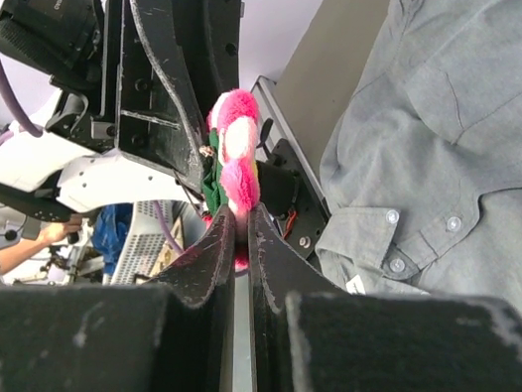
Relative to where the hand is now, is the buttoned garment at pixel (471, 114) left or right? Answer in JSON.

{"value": "right"}

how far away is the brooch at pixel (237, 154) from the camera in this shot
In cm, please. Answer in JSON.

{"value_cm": 13.1}

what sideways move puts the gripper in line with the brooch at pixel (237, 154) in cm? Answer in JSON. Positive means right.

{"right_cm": -0.2}

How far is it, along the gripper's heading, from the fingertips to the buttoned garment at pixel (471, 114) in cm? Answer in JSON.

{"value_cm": 13.6}

